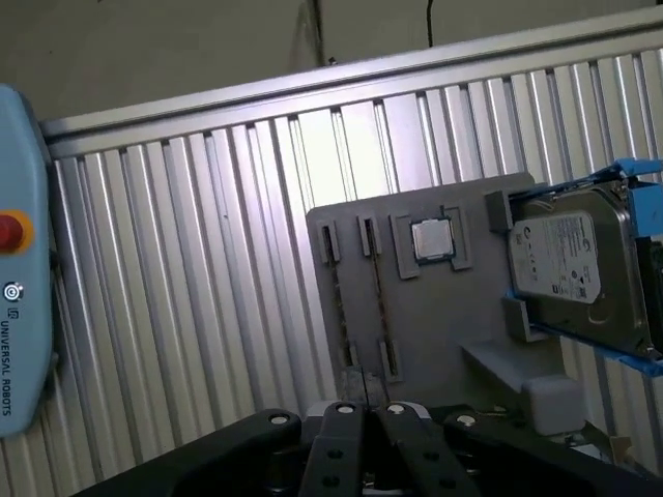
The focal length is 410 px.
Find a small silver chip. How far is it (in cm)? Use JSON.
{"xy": [431, 233], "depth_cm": 35.1}
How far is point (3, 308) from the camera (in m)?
0.335
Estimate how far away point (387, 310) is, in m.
0.364
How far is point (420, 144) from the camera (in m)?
0.368
